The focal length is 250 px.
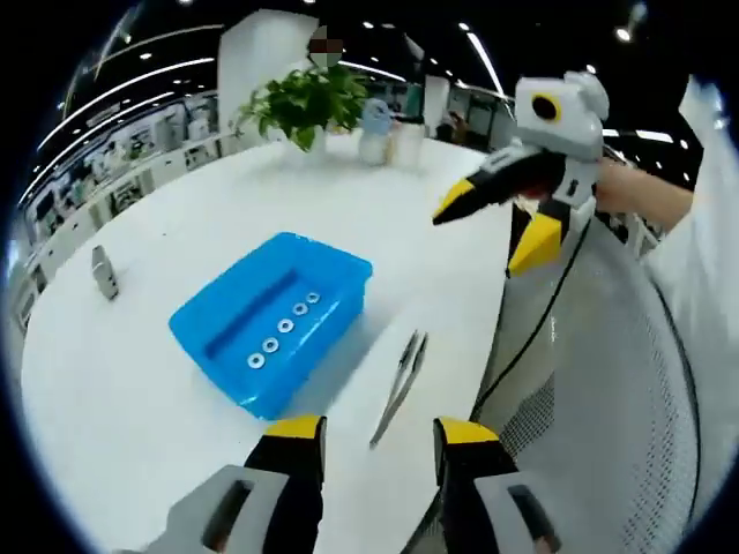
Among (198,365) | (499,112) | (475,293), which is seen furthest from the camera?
(499,112)

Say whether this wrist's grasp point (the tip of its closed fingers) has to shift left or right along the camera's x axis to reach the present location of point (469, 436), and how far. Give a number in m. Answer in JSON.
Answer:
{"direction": "right", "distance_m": 0.030}

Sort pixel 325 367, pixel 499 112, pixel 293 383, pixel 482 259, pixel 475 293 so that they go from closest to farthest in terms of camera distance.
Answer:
pixel 293 383 → pixel 325 367 → pixel 475 293 → pixel 482 259 → pixel 499 112

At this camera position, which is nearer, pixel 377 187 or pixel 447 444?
pixel 447 444

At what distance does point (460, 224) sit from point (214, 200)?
1.805ft

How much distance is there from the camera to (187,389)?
160 mm

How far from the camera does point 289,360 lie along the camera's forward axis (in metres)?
0.148

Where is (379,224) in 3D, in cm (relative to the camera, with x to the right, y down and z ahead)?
(-0.6, -12.0, 38.8)

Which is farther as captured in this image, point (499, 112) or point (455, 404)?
point (499, 112)

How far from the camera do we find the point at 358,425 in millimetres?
170

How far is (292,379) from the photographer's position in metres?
0.165

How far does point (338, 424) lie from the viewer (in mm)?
169

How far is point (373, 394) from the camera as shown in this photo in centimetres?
19.1

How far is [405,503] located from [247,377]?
16.2 cm

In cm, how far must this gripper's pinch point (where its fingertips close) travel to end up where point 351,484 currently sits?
8.2

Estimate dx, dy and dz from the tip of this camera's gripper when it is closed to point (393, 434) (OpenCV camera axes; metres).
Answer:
(0.004, 0.047, 0.052)

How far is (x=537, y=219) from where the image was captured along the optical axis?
5.12 inches

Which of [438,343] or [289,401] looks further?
[438,343]

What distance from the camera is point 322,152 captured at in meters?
0.645

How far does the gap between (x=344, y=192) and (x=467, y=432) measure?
0.499 m

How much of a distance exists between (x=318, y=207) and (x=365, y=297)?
0.246 metres

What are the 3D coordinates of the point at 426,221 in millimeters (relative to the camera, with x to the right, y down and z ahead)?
(79, -138, 419)

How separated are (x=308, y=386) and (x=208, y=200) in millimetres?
534

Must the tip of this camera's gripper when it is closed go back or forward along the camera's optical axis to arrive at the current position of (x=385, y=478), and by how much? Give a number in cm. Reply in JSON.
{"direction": "forward", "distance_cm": 2.6}

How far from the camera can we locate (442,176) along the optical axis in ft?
2.168

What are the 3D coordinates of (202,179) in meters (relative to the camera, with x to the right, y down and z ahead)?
(-0.588, -0.386, 0.562)

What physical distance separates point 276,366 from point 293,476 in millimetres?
90
